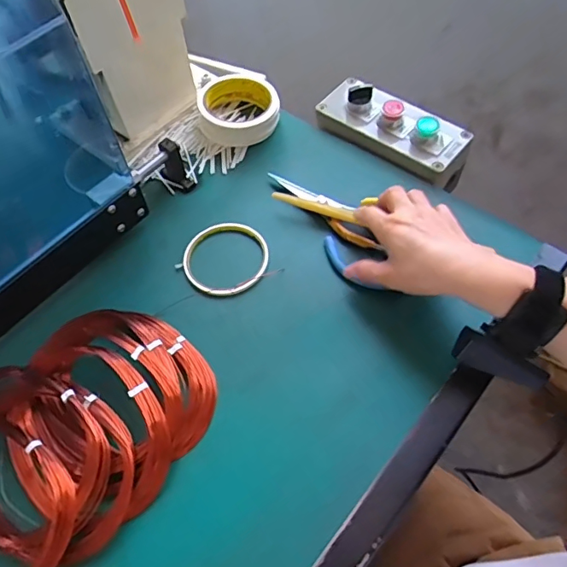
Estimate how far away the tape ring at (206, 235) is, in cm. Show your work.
Edges: (182, 260), (269, 260)
Actual size ~ 8.8 cm
Apparent size = 269 - 182 = 87 px
Focal length ~ 510 px
Distance = focal length * actual size / apparent size = 510 * 8.8 / 87 = 51.6 cm
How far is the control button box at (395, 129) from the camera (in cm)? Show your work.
Edges: (326, 96), (464, 165)
Actual size ~ 18.2 cm
Apparent size = sqrt((464 - 326)**2 + (165 - 96)**2) = 154 px
Distance = focal length * actual size / apparent size = 510 * 18.2 / 154 = 60.3 cm
